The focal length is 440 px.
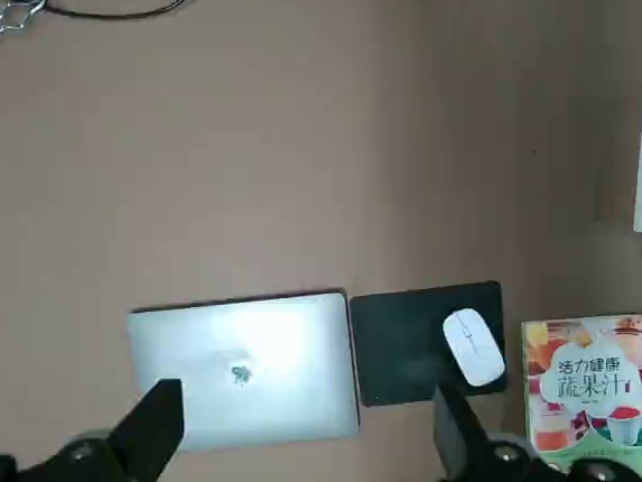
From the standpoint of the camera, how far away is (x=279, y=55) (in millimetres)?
560

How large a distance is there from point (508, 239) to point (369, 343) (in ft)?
0.777

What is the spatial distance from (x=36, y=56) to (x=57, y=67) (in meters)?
0.030

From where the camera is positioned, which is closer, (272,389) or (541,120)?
(541,120)

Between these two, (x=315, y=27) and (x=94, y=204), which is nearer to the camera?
(x=315, y=27)

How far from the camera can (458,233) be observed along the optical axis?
58.0 cm

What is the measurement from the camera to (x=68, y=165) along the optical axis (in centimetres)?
59.0

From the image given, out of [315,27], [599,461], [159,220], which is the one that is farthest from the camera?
[159,220]

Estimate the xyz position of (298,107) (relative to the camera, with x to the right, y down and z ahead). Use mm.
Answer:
(-29, -174, 567)

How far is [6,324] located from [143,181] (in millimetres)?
291

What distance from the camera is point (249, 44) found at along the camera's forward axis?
1.836 ft

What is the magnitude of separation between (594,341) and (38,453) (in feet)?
2.683

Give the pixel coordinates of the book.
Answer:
[588,388]

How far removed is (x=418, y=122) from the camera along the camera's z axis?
56.3 cm

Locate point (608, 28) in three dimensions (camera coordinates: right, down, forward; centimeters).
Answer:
(36.4, -26.9, 53.7)

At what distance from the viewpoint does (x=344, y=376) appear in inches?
23.82

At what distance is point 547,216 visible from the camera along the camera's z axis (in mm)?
572

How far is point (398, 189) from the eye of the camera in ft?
1.888
